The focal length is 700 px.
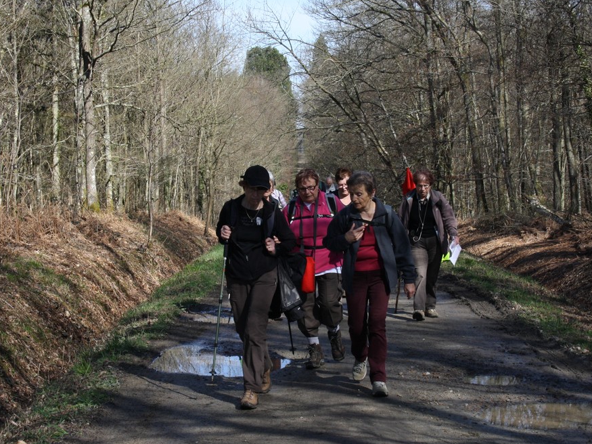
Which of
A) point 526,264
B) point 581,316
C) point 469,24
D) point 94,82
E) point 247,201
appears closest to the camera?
point 247,201

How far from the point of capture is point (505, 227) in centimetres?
2202

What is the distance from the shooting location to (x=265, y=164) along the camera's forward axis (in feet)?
157

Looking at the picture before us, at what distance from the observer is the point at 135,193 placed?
3591 cm

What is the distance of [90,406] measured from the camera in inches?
243

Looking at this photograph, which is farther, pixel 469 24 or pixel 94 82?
pixel 469 24

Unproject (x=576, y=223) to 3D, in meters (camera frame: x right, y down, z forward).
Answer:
(6.94, 0.04, 17.35)

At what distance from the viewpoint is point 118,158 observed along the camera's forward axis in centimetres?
2448

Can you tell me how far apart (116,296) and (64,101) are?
39.5 feet

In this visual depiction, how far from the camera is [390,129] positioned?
2844cm

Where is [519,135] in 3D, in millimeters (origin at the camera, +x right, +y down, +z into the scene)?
(9032, -3490, 28296)

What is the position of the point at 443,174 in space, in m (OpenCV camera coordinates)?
(5.77, -1.87, 27.34)

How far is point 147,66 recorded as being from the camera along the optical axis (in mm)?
22679

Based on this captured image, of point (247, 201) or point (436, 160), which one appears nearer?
point (247, 201)

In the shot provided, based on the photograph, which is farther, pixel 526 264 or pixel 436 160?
pixel 436 160

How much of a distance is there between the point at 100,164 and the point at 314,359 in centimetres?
2235

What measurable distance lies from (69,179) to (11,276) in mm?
11678

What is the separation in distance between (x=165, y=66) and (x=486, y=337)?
616 inches

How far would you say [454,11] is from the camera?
25.3 metres

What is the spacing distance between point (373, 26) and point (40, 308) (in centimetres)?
1995

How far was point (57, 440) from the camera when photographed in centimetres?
527

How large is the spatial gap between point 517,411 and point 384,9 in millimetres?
22850

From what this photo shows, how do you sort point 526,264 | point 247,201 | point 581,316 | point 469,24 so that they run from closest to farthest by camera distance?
point 247,201 → point 581,316 → point 526,264 → point 469,24
